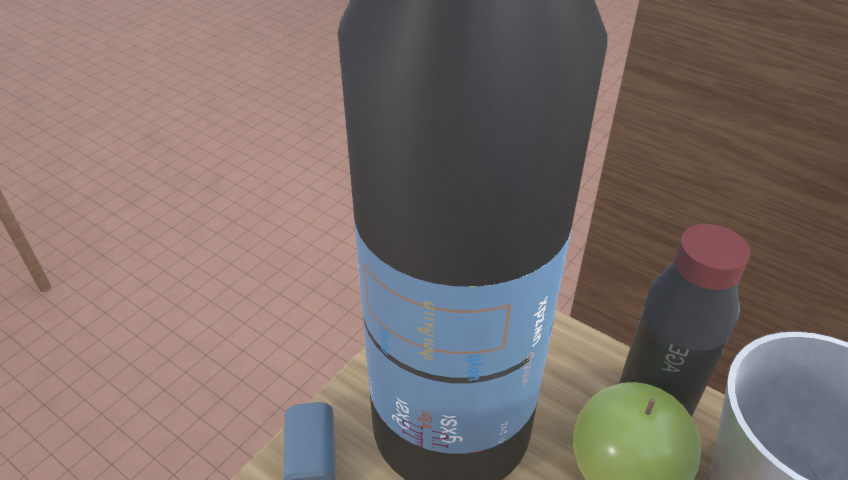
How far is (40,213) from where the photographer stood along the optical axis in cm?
193.6

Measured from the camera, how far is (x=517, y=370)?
0.297m

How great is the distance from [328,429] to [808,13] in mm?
475

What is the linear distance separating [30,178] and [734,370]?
217.5cm

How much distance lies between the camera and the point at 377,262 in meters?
0.264

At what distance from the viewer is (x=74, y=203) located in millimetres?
1967

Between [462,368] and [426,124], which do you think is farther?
[462,368]

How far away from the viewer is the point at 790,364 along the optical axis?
13.48 inches

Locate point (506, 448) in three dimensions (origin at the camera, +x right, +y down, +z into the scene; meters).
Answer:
(0.040, 0.102, 0.341)

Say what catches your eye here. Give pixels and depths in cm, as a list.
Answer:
- bottle [689,315]: 32.4 cm

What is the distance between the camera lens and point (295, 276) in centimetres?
176.1

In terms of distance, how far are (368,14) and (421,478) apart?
23.7 cm

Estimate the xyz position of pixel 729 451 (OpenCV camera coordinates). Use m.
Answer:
(0.138, 0.096, 0.317)

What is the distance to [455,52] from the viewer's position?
195 millimetres

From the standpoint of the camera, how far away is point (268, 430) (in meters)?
1.440

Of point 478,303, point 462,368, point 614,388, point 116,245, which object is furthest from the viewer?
point 116,245

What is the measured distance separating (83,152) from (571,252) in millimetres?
1494

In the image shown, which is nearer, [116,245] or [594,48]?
[594,48]
